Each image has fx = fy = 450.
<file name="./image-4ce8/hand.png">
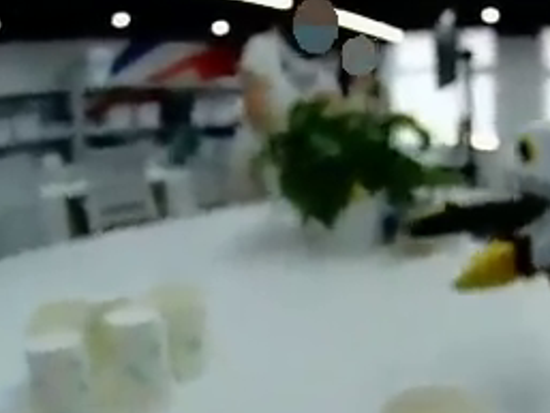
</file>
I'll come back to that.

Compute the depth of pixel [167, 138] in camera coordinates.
about 579.3 cm
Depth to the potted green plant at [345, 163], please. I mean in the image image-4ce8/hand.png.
about 83.2 cm
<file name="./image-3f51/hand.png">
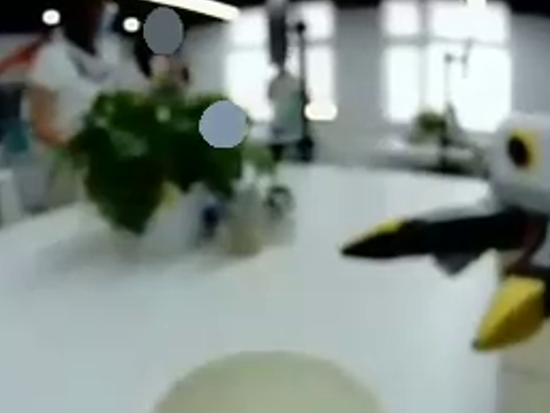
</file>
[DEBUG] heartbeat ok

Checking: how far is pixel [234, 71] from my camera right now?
about 612.8 cm
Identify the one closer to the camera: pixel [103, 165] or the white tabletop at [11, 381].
the white tabletop at [11, 381]
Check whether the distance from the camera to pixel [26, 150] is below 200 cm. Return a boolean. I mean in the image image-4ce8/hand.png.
false
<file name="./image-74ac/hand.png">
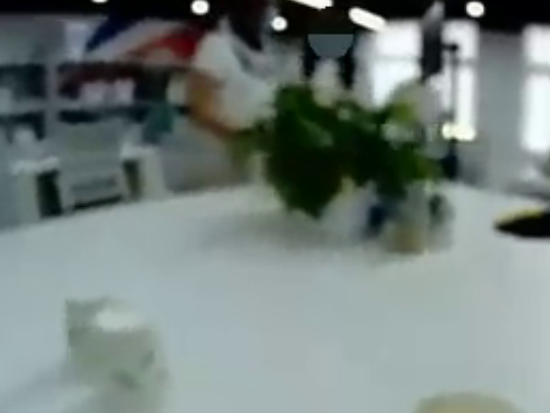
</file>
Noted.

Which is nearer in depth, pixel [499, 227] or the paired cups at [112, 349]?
the paired cups at [112, 349]
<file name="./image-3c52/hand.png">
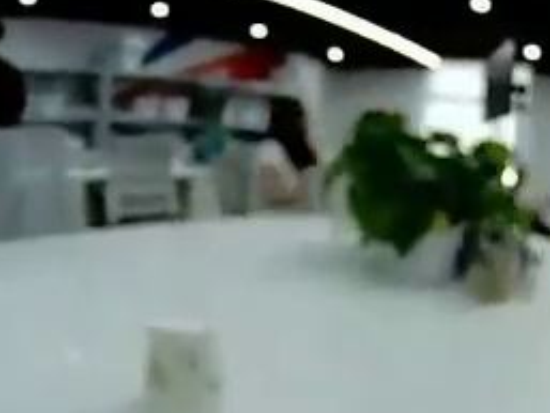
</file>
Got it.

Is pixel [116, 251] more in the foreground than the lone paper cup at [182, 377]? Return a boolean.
false
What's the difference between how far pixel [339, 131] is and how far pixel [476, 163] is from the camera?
about 660.6 cm
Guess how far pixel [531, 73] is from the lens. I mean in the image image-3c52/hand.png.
about 509.6 cm
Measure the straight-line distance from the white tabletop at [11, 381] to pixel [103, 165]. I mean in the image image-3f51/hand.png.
about 40.3 cm
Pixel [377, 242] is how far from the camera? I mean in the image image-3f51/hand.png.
about 32.6 cm
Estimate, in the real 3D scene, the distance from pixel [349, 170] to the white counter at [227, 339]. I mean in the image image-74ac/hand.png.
about 44.8 cm
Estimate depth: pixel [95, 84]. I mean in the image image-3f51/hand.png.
about 150.2 cm
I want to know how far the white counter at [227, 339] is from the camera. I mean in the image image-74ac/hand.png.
about 47.7 cm
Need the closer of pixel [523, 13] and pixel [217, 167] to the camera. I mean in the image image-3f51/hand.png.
pixel [217, 167]
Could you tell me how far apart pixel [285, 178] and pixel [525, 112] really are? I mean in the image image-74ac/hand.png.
about 525.6 cm
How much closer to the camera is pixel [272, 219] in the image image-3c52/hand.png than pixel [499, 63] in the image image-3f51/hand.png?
343.4 cm
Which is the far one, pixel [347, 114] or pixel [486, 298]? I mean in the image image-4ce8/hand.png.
pixel [347, 114]
